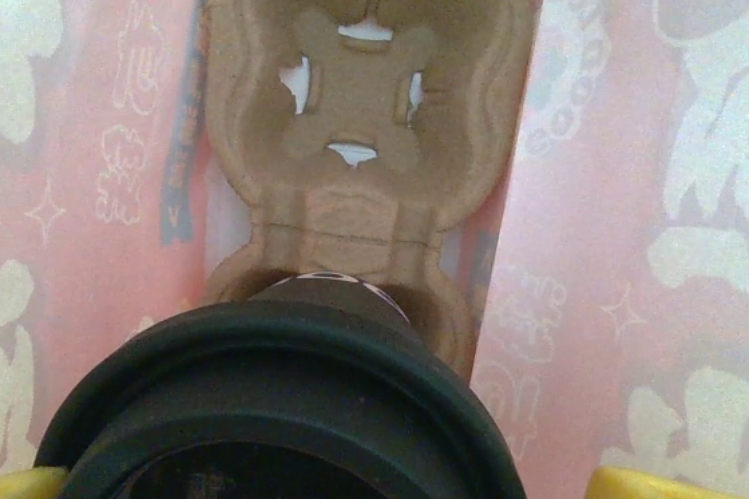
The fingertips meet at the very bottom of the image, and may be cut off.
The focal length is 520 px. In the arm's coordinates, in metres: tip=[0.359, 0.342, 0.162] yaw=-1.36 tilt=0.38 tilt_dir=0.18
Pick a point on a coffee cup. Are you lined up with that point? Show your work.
Coffee cup: pixel (285, 435)
Where the gripper would land: (331, 492)
Error right in the picture ≈ -0.006 m
Error up in the picture ≈ 0.018 m
Picture right, in the arm's axes = (cos(yaw), sin(yaw)) = (cos(-1.36), sin(-1.36)) = (0.209, -0.978)
Picture up, in the arm's axes = (-sin(yaw), cos(yaw)) = (0.978, 0.209)
Move = error right × picture right + error up × picture up = -0.006 × (0.209, -0.978) + 0.018 × (0.978, 0.209) = (0.016, 0.010) m
New position = tip + move = (0.359, 0.342) + (0.016, 0.010) = (0.375, 0.352) m
Length of the move = √(0.016² + 0.010²) = 0.019 m
Lined up (within 0.02 m)? 0.019 < 0.02, so yes
